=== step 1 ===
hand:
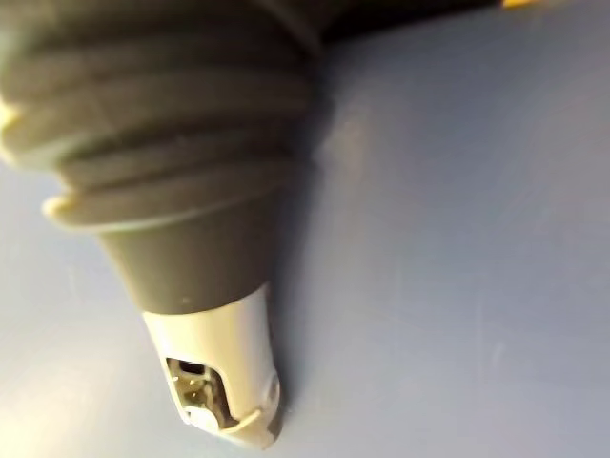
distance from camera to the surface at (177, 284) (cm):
7.5
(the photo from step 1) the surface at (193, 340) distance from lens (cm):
8.0
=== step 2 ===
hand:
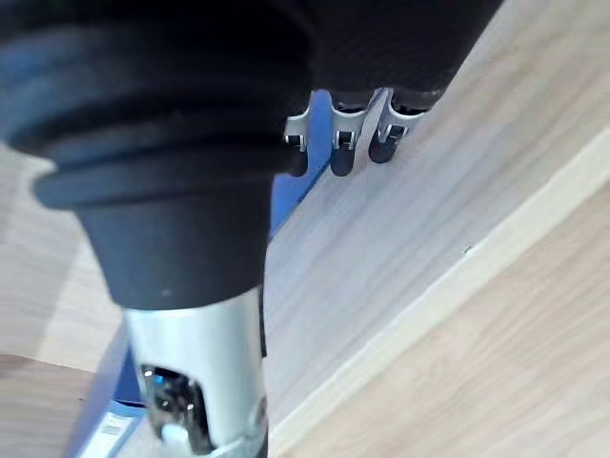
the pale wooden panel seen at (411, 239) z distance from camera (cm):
15.3
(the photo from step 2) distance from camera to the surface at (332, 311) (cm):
17.8
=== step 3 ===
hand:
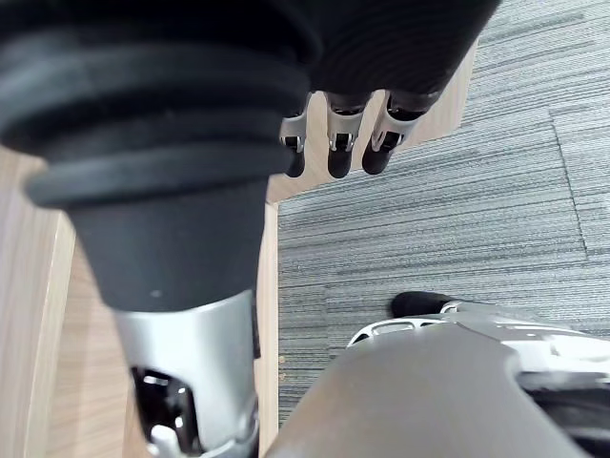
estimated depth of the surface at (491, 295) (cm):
53.0
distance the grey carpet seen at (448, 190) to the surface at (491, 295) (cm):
22.5
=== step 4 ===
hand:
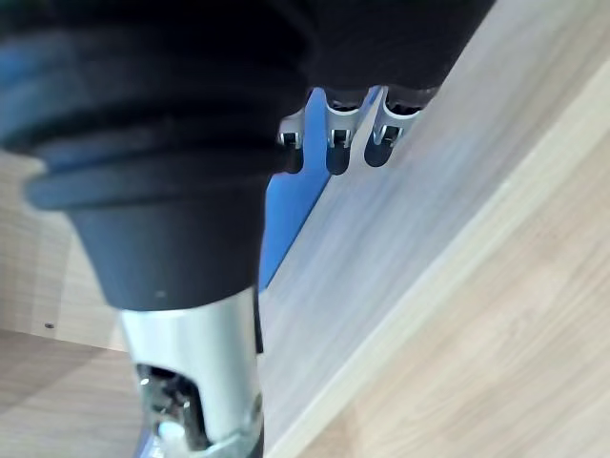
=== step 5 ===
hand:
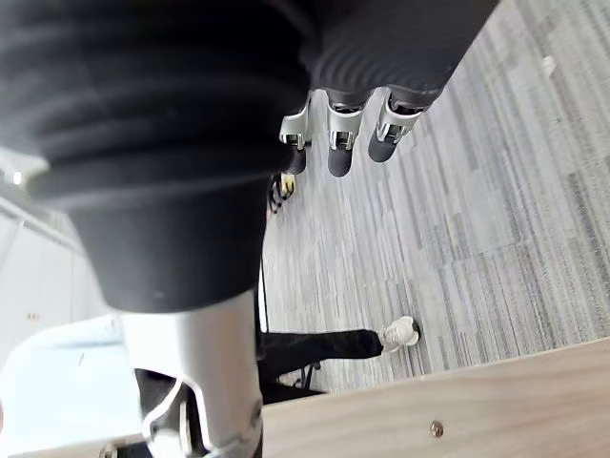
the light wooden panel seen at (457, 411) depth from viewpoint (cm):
23.3
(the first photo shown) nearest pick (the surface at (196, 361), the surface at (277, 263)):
surface at (196, 361)
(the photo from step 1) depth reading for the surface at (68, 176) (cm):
6.7
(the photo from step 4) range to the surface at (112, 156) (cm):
4.8
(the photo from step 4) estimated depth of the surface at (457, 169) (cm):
13.0
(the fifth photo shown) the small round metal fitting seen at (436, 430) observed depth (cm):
22.4
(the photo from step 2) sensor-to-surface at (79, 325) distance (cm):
50.7
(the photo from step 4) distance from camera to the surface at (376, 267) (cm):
15.6
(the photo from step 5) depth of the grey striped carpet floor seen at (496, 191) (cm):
79.8
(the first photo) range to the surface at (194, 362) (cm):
8.3
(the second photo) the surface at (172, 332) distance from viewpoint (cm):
6.2
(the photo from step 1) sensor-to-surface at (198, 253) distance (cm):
7.3
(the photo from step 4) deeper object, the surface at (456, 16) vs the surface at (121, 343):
surface at (121, 343)
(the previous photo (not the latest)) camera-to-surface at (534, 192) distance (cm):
11.7
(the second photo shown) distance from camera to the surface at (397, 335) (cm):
14.8
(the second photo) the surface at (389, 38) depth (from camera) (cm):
6.4
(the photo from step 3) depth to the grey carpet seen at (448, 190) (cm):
60.6
